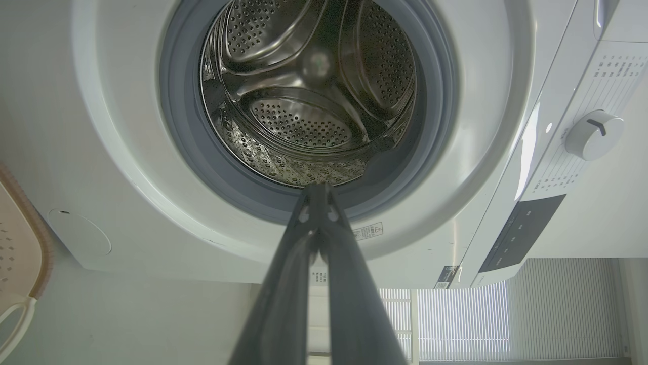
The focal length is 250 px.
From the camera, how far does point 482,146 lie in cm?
29.9

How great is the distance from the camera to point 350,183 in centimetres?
40.0

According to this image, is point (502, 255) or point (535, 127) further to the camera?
point (502, 255)

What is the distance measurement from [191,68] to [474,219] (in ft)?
1.40

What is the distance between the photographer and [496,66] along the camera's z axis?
25.3 centimetres

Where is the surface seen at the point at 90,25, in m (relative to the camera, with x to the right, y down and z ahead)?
(-0.241, -0.158, 0.244)

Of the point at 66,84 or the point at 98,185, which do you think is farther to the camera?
the point at 98,185

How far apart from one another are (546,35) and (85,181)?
0.58 metres

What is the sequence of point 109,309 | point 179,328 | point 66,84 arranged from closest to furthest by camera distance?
1. point 66,84
2. point 109,309
3. point 179,328

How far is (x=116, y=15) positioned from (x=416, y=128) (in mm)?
351

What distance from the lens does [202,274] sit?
0.44 metres

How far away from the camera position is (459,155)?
1.018 feet

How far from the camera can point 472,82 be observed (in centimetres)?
26.4

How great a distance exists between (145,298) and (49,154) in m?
0.53

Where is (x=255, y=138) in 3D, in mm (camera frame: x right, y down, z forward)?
(-187, -106, 697)

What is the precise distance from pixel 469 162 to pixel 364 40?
1.377 feet

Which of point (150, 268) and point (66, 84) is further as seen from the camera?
point (150, 268)

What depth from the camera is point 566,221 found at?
37.1 cm

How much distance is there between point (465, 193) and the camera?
32.8cm

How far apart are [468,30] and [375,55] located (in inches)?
15.52

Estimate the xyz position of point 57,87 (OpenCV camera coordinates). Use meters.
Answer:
(-0.303, -0.101, 0.268)

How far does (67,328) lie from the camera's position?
0.46 meters

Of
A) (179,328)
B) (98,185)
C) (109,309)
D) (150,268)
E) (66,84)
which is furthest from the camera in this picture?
(179,328)
